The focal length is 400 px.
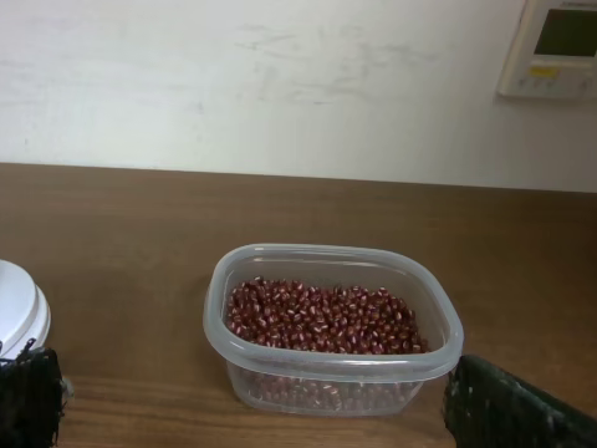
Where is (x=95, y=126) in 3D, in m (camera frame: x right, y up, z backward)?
(-0.298, 0.143, -0.563)

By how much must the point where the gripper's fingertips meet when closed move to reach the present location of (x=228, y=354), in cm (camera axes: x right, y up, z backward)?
(-3.1, -3.9, -13.1)

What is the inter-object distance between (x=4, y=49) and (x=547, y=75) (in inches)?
28.78

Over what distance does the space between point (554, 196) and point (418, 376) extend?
54.2 cm

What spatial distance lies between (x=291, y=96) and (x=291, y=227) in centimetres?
19.7

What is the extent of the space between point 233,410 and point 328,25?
1.538 feet

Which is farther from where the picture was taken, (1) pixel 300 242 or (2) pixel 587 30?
(2) pixel 587 30

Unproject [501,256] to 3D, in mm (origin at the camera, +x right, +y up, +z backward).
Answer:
(229, -37, -480)

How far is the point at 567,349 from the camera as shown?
1.184 ft

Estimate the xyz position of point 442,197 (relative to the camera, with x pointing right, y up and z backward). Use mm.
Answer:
(207, 39, -609)

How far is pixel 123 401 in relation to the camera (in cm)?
26.5

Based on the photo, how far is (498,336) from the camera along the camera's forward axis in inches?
14.37

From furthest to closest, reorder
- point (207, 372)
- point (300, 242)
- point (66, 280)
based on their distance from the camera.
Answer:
1. point (300, 242)
2. point (66, 280)
3. point (207, 372)

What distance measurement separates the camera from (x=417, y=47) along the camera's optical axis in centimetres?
54.9

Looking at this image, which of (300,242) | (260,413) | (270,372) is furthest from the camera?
(300,242)

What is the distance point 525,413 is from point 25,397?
3.66 inches

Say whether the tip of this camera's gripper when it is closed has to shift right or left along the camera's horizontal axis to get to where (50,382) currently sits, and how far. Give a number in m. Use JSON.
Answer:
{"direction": "left", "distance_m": 0.045}

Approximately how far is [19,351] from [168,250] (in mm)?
183

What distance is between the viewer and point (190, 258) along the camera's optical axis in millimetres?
415

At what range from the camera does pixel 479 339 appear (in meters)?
0.36

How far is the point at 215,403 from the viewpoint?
0.27 metres

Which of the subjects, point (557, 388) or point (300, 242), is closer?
point (557, 388)

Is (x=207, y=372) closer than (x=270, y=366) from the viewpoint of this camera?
No

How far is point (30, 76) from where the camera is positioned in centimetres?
52.3

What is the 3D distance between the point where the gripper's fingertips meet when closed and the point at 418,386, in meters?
0.19

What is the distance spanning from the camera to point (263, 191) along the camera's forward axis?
0.57m

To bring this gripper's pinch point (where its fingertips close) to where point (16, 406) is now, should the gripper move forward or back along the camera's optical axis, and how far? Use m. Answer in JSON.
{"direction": "back", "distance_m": 0.022}
